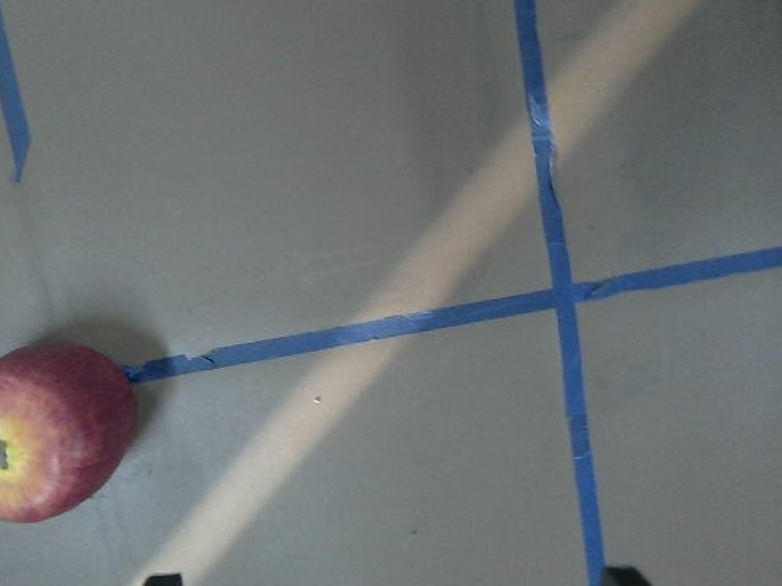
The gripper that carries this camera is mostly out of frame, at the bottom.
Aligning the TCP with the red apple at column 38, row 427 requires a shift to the left.
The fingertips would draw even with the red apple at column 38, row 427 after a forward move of 11.6 cm.
